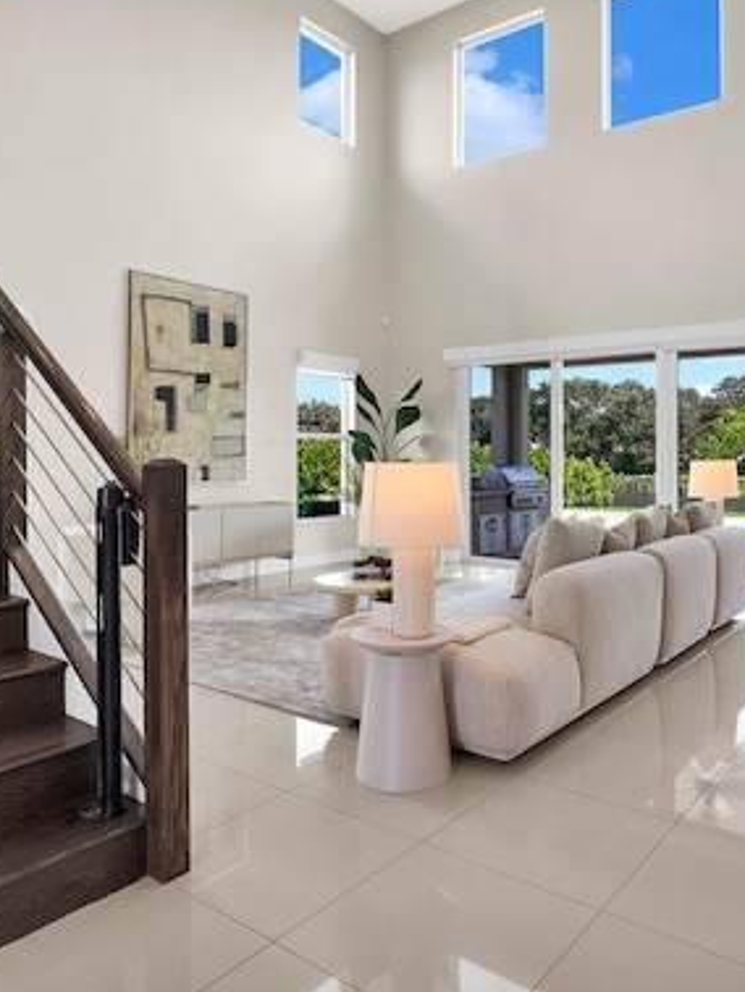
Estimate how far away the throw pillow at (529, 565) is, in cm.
385.7
